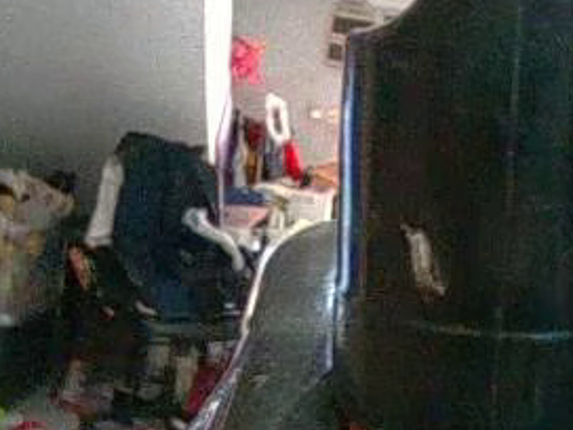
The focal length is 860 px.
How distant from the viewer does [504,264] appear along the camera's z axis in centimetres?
5.6

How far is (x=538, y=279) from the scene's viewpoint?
56 mm

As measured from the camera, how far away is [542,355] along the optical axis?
57 mm

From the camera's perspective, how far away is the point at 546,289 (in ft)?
0.185

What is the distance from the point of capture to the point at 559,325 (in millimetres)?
56

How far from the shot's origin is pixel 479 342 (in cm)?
5.7

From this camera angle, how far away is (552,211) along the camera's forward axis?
0.056 meters

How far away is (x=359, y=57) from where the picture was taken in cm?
6.3
